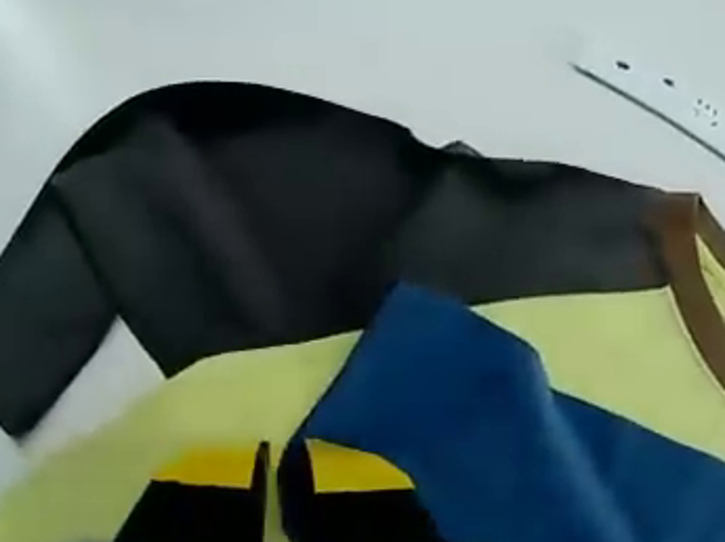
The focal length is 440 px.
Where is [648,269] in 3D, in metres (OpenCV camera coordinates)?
(0.114, 0.002, 0.150)

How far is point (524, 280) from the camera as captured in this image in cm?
15.2

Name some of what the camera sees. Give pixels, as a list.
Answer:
- pale strip (717, 148)

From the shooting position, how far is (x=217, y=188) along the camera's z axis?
175 mm

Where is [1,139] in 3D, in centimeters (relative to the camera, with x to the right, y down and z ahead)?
(-25.8, -9.3, 23.1)

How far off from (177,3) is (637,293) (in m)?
0.399

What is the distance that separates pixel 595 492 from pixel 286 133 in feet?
0.607

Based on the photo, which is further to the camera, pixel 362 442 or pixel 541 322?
pixel 541 322

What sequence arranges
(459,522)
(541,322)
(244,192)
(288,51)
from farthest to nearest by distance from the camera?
(288,51) > (244,192) > (541,322) > (459,522)

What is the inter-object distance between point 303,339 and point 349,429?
3.5 cm

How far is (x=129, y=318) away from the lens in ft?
0.501

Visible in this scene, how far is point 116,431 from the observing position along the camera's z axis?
130 mm

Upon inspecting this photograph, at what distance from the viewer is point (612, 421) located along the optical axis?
122 mm

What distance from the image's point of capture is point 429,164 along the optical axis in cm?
17.5

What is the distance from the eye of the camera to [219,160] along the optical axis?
0.598 feet

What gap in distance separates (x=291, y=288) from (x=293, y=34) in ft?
0.625

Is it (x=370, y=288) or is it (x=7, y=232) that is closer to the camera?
(x=370, y=288)

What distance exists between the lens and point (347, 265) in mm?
158
